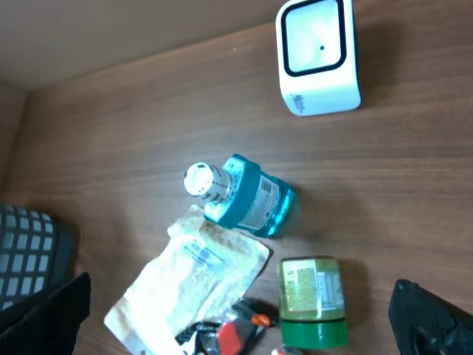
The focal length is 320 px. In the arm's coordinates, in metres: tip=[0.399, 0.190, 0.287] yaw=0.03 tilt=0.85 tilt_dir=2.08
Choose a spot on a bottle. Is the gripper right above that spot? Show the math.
Bottle: at (249, 198)
Where the gripper would land: (364, 282)
Gap right in the image ≈ -0.086 m
Gap up in the image ≈ 0.079 m
Image right, in the arm's axes = (cos(yaw), sin(yaw)) = (cos(0.03), sin(0.03)) = (1.000, 0.030)
Image up, in the arm's axes = (-sin(yaw), cos(yaw)) = (-0.030, 1.000)
Move = gap right × image right + gap up × image up = -0.086 × (1.000, 0.030) + 0.079 × (-0.030, 1.000) = (-0.088, 0.076) m
New position = tip + move = (0.399, 0.190) + (-0.088, 0.076) = (0.311, 0.266) m
Length of the move = √((-0.088)² + 0.076²) = 0.116 m
Lined up (within 0.02 m)? 0.116 ≥ 0.02, so no
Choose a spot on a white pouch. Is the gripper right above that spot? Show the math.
White pouch: at (190, 284)
Where the gripper would land: (364, 282)
Gap right in the image ≈ -0.212 m
Gap up in the image ≈ -0.006 m
Image right, in the arm's axes = (cos(yaw), sin(yaw)) = (cos(0.03), sin(0.03)) = (1.000, 0.030)
Image up, in the arm's axes = (-sin(yaw), cos(yaw)) = (-0.030, 1.000)
Move = gap right × image right + gap up × image up = -0.212 × (1.000, 0.030) + (-0.006) × (-0.030, 1.000) = (-0.212, -0.012) m
New position = tip + move = (0.399, 0.190) + (-0.212, -0.012) = (0.187, 0.178) m
Length of the move = √((-0.212)² + (-0.012)²) = 0.212 m
Lined up (within 0.02 m)? 0.212 ≥ 0.02, so no
